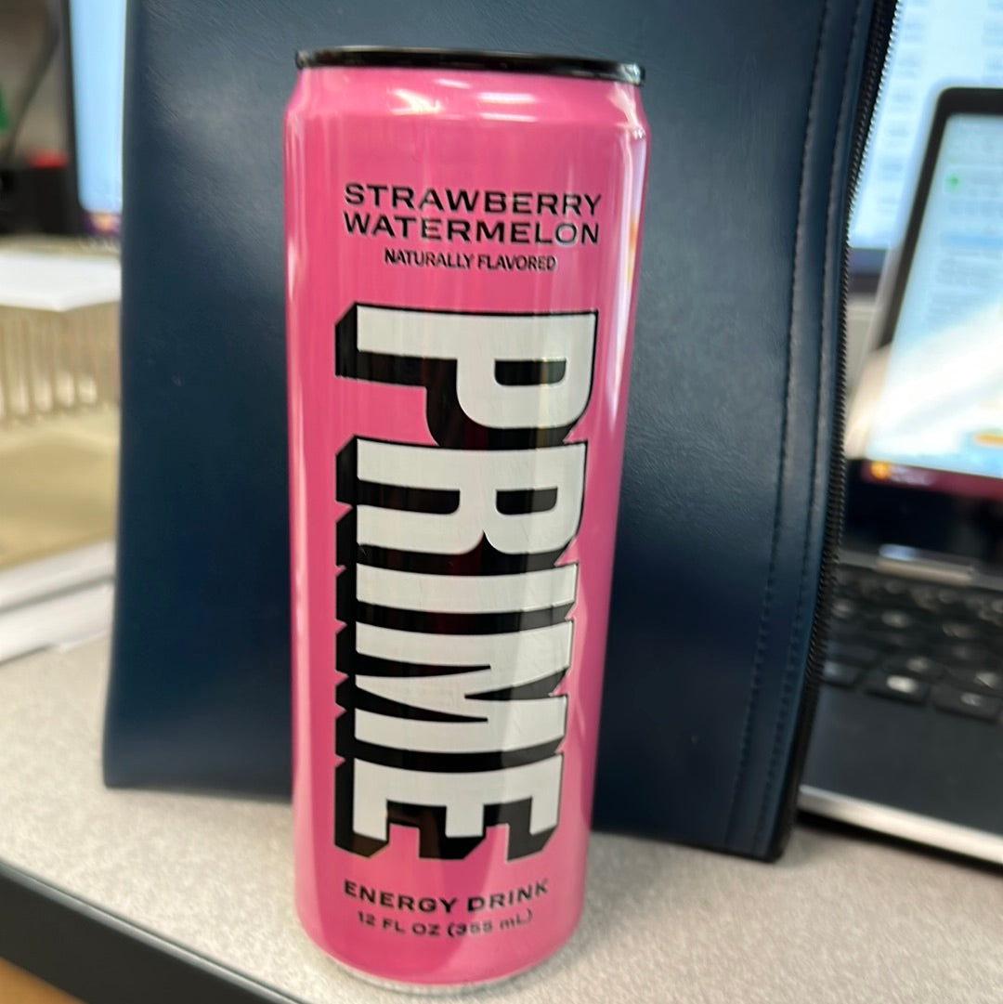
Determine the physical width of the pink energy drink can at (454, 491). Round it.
I'd estimate 5 centimeters.
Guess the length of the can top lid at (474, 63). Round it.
5 centimeters or so.
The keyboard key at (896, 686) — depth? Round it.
Depth: 36 centimeters.
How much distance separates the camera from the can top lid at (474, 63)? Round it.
About 23 centimeters.
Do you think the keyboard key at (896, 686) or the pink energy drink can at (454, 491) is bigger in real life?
The pink energy drink can wins.
